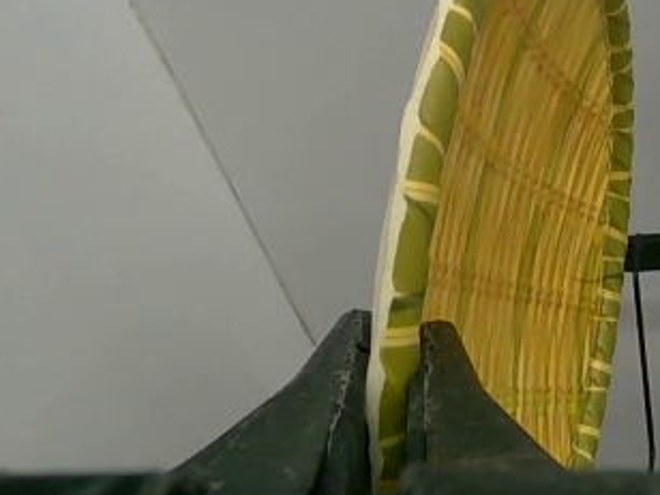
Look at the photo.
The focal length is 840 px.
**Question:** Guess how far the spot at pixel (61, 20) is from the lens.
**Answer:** Around 33.5 centimetres.

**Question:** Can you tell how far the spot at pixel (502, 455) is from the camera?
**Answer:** Around 8.4 centimetres.

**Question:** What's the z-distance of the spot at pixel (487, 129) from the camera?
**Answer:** Around 17.7 centimetres.

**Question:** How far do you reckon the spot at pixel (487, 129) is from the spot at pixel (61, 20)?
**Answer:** Around 21.8 centimetres.

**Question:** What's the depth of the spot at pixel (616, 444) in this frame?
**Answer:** Around 43.8 centimetres.

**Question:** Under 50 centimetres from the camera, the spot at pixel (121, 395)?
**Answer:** Yes.

